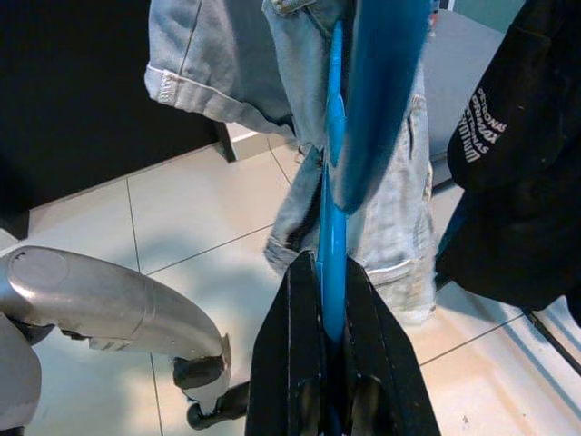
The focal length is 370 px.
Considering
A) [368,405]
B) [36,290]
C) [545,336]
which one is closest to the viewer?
[368,405]

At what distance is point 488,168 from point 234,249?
2.528 feet

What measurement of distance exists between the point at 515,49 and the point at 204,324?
1.690 ft

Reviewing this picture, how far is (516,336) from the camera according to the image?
84.8cm

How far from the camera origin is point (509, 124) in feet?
1.385

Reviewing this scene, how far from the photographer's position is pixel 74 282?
1.255 feet

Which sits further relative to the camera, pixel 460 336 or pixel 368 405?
pixel 460 336

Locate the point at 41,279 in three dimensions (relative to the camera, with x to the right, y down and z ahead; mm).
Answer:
(-248, 69, 364)

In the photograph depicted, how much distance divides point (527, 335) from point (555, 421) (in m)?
0.171

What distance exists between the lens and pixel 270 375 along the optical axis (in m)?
0.067

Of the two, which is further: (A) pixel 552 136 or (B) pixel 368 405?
(A) pixel 552 136

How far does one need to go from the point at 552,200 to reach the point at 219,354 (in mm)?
524

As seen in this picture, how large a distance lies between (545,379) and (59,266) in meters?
0.937

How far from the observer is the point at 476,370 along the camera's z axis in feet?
2.684

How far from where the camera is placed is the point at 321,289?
0.079m

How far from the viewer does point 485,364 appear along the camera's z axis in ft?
2.700

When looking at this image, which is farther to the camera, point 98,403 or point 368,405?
point 98,403

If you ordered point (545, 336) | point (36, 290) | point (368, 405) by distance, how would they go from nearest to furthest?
point (368, 405), point (36, 290), point (545, 336)

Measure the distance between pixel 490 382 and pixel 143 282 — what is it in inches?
30.06

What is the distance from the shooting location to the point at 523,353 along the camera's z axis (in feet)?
2.705

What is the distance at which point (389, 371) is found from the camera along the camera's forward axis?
6.6 cm

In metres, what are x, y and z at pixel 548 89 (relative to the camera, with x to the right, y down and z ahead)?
(0.272, -0.127, 0.390)

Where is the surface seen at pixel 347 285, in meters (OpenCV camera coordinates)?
(0.012, 0.017, 0.082)
